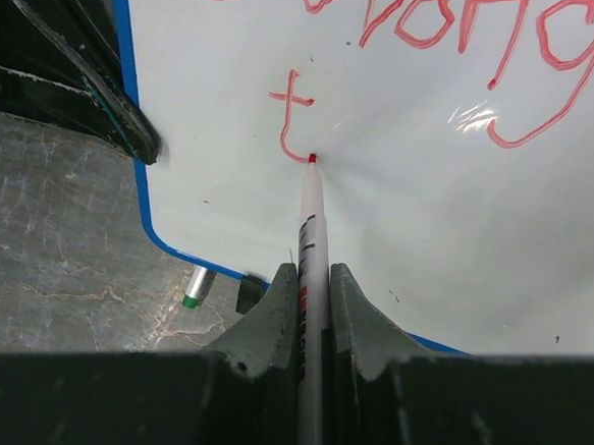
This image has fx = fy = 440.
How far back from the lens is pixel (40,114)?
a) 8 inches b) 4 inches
a) 8 inches
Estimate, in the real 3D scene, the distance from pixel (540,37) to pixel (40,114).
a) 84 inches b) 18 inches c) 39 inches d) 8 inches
d) 8 inches
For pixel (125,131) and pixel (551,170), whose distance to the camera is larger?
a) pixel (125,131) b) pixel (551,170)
a) pixel (125,131)
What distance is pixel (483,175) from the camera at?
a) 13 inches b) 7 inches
b) 7 inches
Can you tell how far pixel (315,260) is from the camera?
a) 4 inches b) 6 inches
b) 6 inches
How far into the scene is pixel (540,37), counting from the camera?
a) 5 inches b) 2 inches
a) 5 inches
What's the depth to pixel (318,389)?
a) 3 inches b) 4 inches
b) 4 inches
